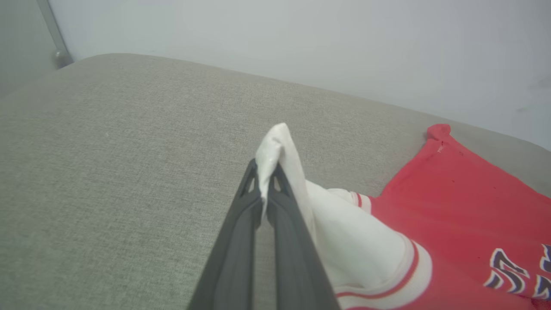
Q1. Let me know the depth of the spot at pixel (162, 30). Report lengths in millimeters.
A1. It's 557 millimeters away.

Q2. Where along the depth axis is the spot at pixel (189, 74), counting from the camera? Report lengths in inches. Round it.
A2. Approximately 15 inches.

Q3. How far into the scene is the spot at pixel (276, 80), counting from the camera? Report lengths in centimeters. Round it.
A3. Around 43 centimeters.

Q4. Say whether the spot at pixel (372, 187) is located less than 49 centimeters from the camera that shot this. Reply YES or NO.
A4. YES

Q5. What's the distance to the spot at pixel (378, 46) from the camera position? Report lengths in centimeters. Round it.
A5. 53 centimeters.

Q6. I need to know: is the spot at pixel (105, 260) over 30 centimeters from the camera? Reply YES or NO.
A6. NO

